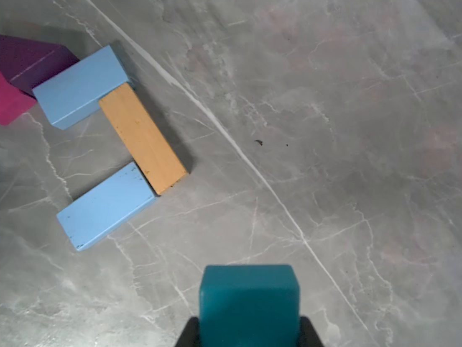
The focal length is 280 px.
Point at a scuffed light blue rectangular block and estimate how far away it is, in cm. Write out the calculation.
Location: (67, 96)
Endpoints: (44, 111), (121, 66)
Size in pixels = √((121 - 44)² + (111 - 66)²) = 89 px
True size ≈ 6.2 cm
Depth = focal length · true size / size in pixels = 280 · 6.2 / 89 = 19.5 cm
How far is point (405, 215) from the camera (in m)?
0.216
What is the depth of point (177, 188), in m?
0.211
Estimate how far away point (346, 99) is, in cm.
22.4
